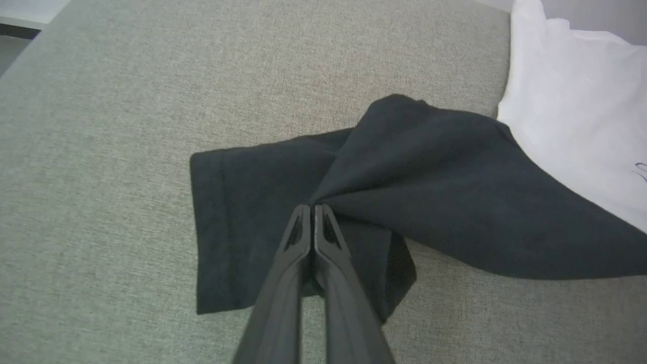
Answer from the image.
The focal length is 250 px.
**Question:** Say the depth of the spot at (549,313).
**Answer:** Roughly 0.16 metres

**Question:** Say the depth of the cuff at (217,227).
**Answer:** Roughly 0.14 metres

**Question:** Say the depth of the spot at (411,311).
**Answer:** Roughly 0.15 metres

**Question:** Say the depth of the spot at (132,104).
**Answer:** Roughly 0.18 metres

**Question:** Say the depth of the spot at (274,196).
**Answer:** Roughly 0.15 metres

**Question:** Say the depth of the spot at (159,343).
**Answer:** Roughly 0.13 metres

